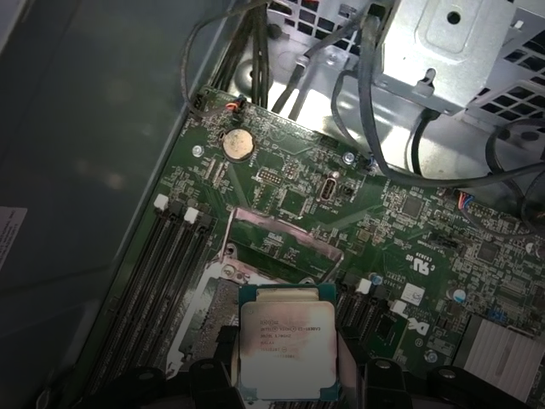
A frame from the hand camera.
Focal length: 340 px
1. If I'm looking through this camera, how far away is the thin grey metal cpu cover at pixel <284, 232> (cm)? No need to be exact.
22 centimeters
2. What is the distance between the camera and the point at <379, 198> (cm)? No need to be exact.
23 centimeters
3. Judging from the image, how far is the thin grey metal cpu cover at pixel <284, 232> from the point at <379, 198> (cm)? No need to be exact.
7 centimeters
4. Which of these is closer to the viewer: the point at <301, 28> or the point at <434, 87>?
The point at <434, 87>
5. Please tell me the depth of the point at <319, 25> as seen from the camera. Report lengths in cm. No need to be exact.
22 centimeters
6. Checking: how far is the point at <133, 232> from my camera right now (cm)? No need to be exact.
22 centimeters
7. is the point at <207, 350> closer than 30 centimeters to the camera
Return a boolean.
True
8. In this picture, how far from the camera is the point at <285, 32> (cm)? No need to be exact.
24 centimeters
